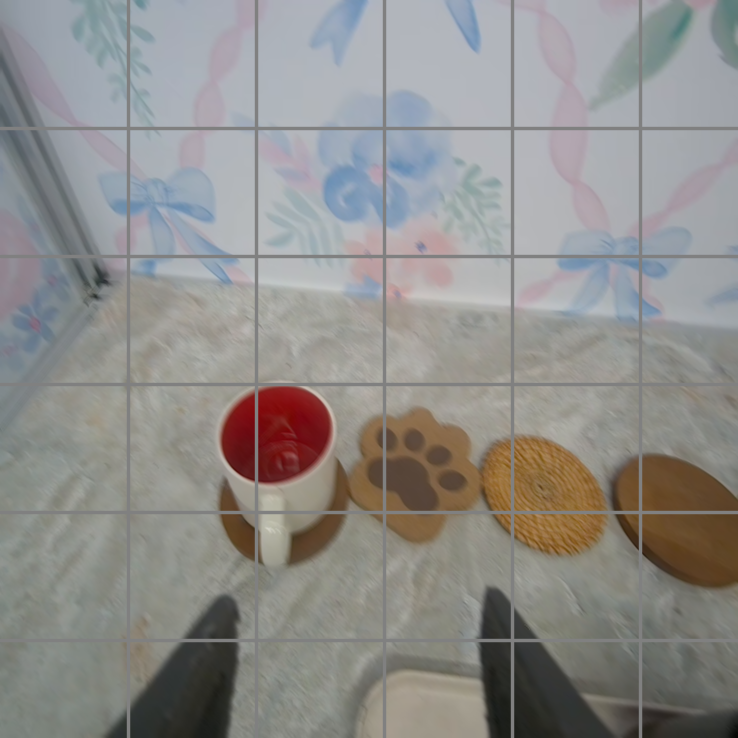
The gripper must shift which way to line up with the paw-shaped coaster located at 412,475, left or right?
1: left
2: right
2: right
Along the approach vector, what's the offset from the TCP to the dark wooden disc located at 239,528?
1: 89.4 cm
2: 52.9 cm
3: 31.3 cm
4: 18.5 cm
4: 18.5 cm
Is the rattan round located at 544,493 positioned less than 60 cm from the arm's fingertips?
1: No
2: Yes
2: Yes
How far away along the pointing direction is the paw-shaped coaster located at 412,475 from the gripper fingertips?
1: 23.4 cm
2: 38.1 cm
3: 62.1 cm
1: 23.4 cm
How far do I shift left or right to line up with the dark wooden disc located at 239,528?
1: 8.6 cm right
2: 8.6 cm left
2: 8.6 cm left
